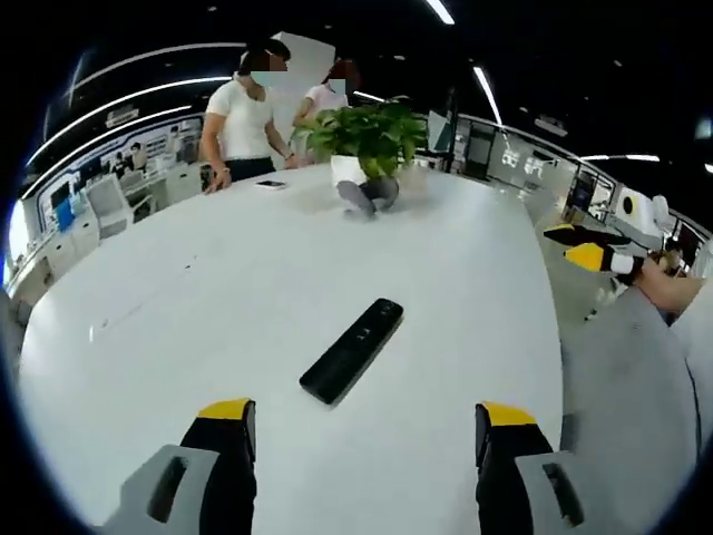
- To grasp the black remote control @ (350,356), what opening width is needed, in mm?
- The black remote control @ (350,356): about 41 mm.
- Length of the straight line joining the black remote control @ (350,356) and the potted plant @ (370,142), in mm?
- It's about 536 mm.
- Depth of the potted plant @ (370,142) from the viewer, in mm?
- The camera is 526 mm from the potted plant @ (370,142).
